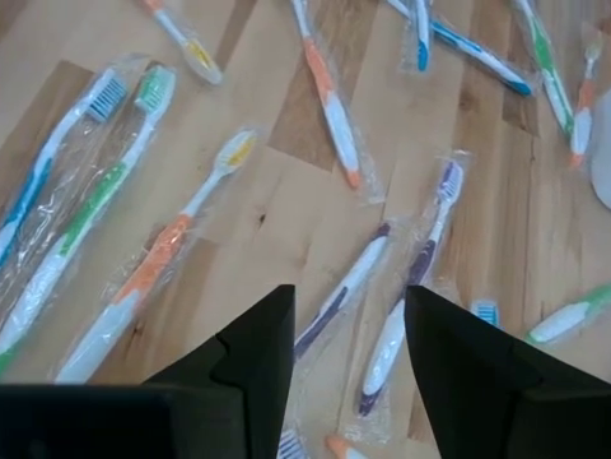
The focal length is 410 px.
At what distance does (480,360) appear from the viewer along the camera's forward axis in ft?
0.22

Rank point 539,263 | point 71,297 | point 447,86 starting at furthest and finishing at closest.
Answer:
point 447,86
point 539,263
point 71,297

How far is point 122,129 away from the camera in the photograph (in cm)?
23.9

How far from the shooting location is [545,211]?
32.8cm

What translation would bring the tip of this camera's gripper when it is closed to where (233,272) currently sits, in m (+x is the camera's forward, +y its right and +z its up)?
(0.126, -0.053, -0.005)

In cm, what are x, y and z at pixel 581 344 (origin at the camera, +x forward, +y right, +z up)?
(29.7, 20.2, -8.5)

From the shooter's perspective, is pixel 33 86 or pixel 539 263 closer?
pixel 33 86

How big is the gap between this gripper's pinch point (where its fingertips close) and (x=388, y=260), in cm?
16.5

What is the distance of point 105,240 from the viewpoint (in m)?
0.22

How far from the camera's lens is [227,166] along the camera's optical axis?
24.6cm

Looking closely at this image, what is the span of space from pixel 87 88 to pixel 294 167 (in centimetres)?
12.9

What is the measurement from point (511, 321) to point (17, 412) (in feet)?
1.00

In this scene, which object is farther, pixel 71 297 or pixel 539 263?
pixel 539 263

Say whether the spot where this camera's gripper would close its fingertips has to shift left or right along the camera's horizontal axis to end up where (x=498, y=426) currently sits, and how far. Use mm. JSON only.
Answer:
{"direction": "right", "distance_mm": 17}

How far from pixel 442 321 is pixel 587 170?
36.3 cm

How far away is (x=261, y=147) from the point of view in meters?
0.27

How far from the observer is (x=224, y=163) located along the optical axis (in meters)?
0.24

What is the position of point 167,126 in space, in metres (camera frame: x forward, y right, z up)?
(0.250, -0.083, 0.062)

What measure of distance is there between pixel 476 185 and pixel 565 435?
0.29m

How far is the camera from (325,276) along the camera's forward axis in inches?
9.90

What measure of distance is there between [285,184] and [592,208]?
0.892 ft

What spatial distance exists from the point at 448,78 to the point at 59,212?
0.987 feet

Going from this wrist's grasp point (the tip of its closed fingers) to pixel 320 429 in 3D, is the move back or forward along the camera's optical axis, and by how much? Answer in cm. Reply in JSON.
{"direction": "forward", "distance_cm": 11.4}

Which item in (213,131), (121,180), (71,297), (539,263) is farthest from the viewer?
(539,263)

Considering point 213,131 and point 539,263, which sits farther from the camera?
point 539,263

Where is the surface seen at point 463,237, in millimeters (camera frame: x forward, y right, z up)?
(294, 114, -6)

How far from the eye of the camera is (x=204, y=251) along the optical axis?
233 mm
